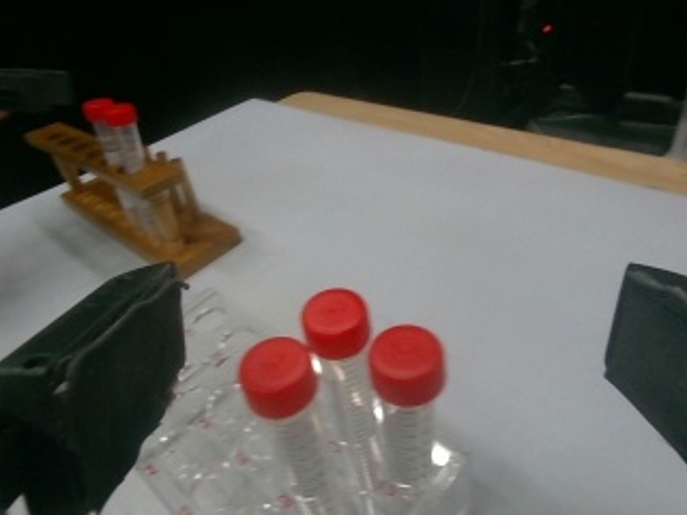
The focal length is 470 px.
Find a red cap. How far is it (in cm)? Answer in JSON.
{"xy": [406, 350], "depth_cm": 12.5}
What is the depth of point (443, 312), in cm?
30.9
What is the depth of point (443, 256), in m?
0.354
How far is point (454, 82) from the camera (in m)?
1.625
